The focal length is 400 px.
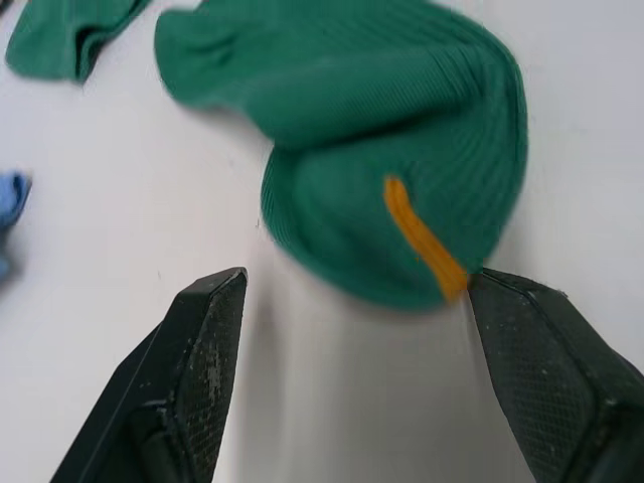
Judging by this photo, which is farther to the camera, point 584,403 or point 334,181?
point 334,181

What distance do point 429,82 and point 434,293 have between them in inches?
1.99

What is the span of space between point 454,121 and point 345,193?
3.2 cm

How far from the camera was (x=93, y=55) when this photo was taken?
206mm

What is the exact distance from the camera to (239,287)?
9.8 cm

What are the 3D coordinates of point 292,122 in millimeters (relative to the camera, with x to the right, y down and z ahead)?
(-8, -32, 108)

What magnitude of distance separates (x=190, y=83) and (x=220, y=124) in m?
0.018

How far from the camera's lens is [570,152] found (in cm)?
10.6

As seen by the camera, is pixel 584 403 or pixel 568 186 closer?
pixel 584 403

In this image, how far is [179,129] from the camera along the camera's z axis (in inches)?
6.48

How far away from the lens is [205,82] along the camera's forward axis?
146 mm

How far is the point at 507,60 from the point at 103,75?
0.617 ft

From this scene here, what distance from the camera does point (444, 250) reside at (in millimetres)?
90

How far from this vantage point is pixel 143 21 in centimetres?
20.0

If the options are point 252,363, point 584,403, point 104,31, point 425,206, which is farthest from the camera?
point 104,31

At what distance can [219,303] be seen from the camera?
76 millimetres

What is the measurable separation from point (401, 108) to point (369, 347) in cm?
6.3

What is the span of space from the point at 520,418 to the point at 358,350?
0.150 feet

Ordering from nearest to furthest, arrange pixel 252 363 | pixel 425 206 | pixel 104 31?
pixel 425 206 < pixel 252 363 < pixel 104 31

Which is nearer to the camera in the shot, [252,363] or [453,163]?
[453,163]

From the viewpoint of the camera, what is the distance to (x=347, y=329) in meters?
0.112

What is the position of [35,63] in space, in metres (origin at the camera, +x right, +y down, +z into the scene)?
(-0.151, -0.092, 0.208)

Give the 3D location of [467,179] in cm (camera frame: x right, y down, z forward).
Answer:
(3.3, -1.4, 9.2)
